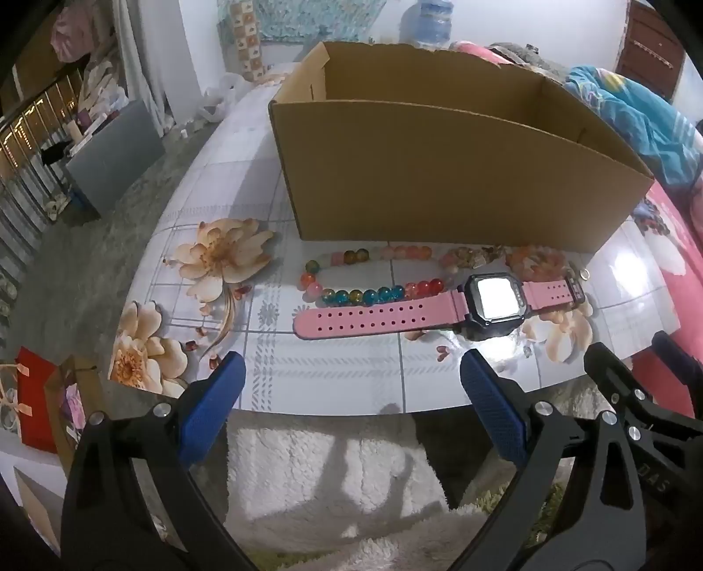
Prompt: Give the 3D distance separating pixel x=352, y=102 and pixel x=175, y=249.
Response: approximately 195 millimetres

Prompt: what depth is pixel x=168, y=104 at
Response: approximately 1241 millimetres

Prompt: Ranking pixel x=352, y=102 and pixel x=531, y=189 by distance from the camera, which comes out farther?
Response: pixel x=531, y=189

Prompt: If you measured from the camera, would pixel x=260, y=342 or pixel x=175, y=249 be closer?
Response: pixel x=260, y=342

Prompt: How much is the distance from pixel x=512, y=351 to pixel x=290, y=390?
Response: approximately 152 millimetres

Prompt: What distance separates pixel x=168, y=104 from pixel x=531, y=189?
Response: approximately 2131 millimetres

